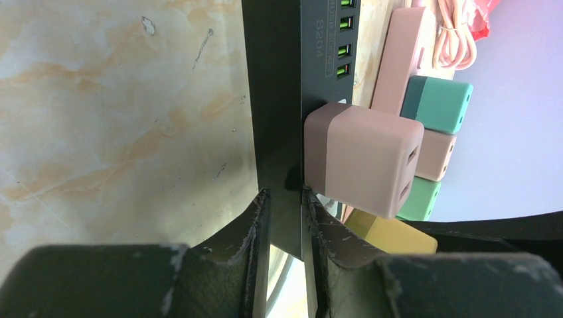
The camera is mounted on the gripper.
[request] How much more forward travel do the fingers need to be level with the pink power strip at (413, 20), in mm? Digits only.
[reply] 154
[request] Relative to the gripper, how far over to the left or right is the black power strip at (299, 32), in mm? Digits only. Positive means left.
[reply] -5
[request] Figure out whether the pink power strip at (413, 20) lies left or right of the hand.
[reply] right
[request] Am I to the right of the plug at (362, 142), meaning I should slide left?
[reply] no
